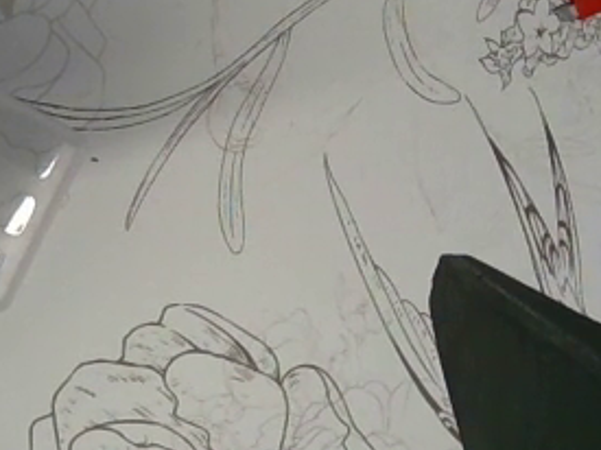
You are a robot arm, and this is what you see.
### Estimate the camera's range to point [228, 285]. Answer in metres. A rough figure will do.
Relative to the camera, point [228, 285] sits at a depth of 0.25 m.

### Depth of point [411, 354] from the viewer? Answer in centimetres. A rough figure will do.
Point [411, 354] sits 28 cm from the camera.

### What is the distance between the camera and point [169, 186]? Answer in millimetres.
From where the picture was taken, point [169, 186] is about 238 mm away.

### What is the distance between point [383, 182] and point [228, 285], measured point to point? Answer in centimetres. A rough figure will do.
The real-world distance between point [383, 182] and point [228, 285] is approximately 6 cm.

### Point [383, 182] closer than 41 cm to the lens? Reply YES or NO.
YES.

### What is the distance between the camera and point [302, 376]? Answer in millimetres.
From where the picture was taken, point [302, 376] is about 265 mm away.

